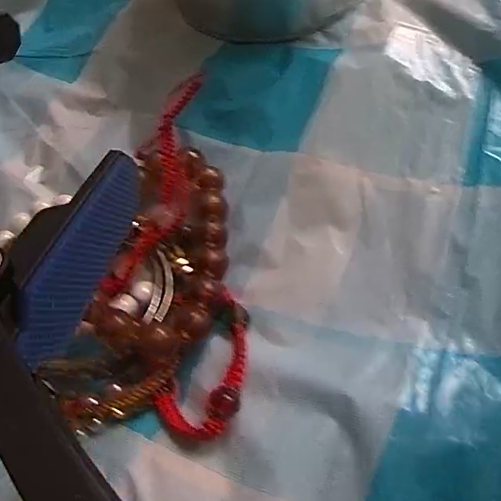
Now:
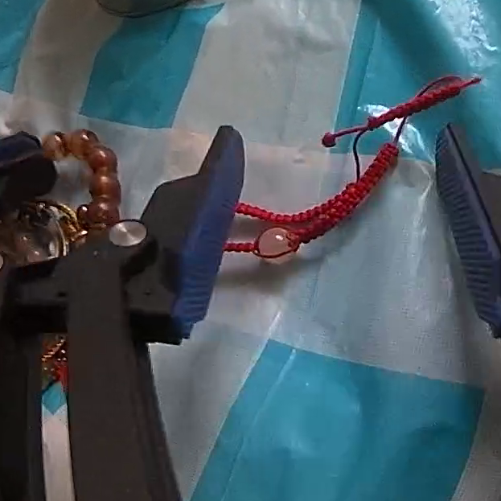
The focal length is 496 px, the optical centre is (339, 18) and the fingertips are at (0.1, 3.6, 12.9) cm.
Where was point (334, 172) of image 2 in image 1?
[466, 202]
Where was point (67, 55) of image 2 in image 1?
[148, 64]
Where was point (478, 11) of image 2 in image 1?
out of view
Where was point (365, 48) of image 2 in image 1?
[485, 107]
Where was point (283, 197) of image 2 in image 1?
[419, 221]
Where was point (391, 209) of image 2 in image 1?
out of view
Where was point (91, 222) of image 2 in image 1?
[196, 242]
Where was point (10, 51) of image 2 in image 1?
[72, 44]
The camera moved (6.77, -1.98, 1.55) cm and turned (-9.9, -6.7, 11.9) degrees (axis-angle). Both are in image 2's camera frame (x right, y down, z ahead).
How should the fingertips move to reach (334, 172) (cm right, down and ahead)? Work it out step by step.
In image 1: (466, 202)
Lens distortion: significant, but it mostly cancels in the depth
Corrected for the turn = (466, 202) rotated by (9.9, 6.7, -11.9) degrees = (550, 80)
Shift in x = 550 - 334 = 216 px
Pixels from centre = 550 - 339 = 211 px
Depth = (focal length * move right - pixels from centre * move ahead) / shift = (496 * 6.77 - 211 * 1.55) / 216 = (3357.92 - 327.05) / 216 = 3030.87 / 216 = 14.0 cm
Right of the camera ~ -0.2 cm
Down from the camera ~ 4.5 cm
Offset = (right, down, depth) - fingertips = (-0.2, 4.5, 14.0) - (0.1, 3.6, 12.9) = (-0.3, 0.9, 1.1) cm
If I closed now, would that point be between the fingertips? maybe
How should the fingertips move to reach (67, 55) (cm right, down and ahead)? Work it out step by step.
In image 1: (148, 64)
Lens distortion: too large to triangulate
Depth by eye ~ 19.7 cm
Right of the camera ~ -12.1 cm
Down from the camera ~ 1.7 cm
Offset = (right, down, depth) - fingertips = (-12.1, 1.7, 19.7) - (0.1, 3.6, 12.9) = (-12.2, -1.9, 6.8) cm
If I closed now, would that point be between the fingertips? no
